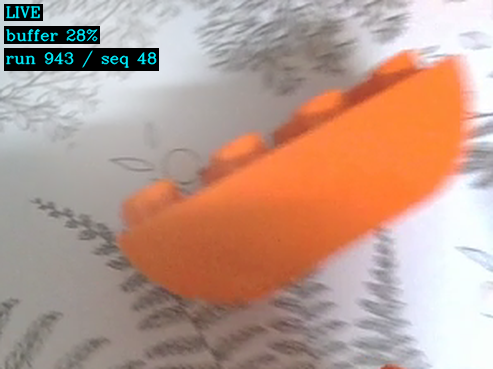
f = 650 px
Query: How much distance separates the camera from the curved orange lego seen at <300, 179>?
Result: The camera is 10.0 centimetres from the curved orange lego seen at <300, 179>.
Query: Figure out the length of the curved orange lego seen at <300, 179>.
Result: Looks like 6.0 centimetres.
